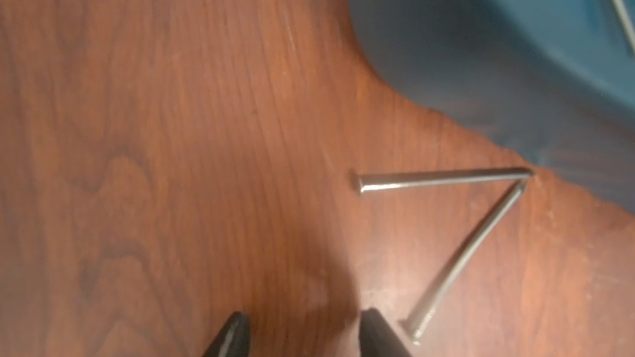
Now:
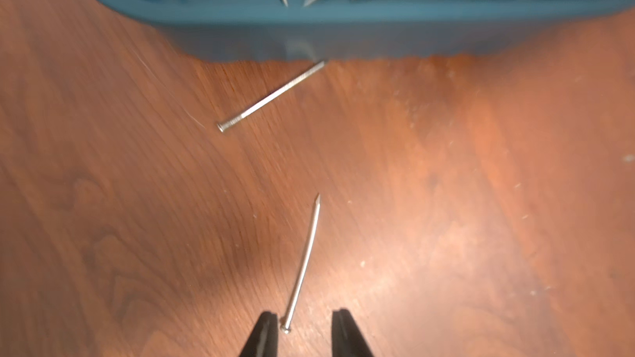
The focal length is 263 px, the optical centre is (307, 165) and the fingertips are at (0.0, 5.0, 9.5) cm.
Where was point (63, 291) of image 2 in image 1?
[27, 308]
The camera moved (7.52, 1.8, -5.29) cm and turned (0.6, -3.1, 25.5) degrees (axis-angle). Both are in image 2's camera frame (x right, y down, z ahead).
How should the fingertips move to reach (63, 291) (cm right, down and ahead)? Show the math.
Same point in image 1: (27, 308)
Lens distortion: small
Without the rotation = (27, 308) rotated by (-0.6, 3.1, -25.5) degrees = (137, 405)
Parallax in y = 405 − 291 = 114 px
Pixels from centre = 405 − 165 = 240 px
Depth = (focal length × move down − pixels from centre × move ahead) ÷ parallax = (263 × 1.8 − 240 × (-5.29)) ÷ 114 = (473.4 − (-1269.6)) ÷ 114 = 1743 ÷ 114 = 15.3 cm
Right of the camera ≈ -14.3 cm
Down from the camera ≈ 6.8 cm
From the fingertips = (right, down, depth) − fingertips = (-14.3, 6.8, 15.3) − (0.0, 5.0, 9.5) = (-14.3, 1.8, 5.8) cm
Between the fingers? no
